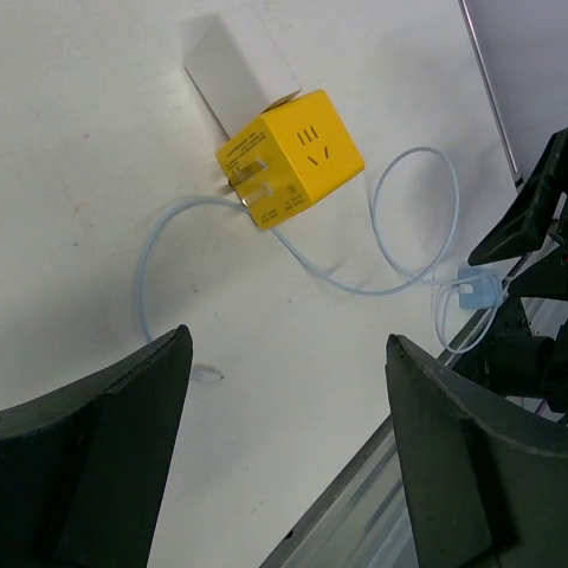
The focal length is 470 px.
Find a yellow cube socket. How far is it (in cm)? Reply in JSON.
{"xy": [296, 153], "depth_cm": 26.8}
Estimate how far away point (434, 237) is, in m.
0.461
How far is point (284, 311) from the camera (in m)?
0.332
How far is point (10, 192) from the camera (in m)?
0.226
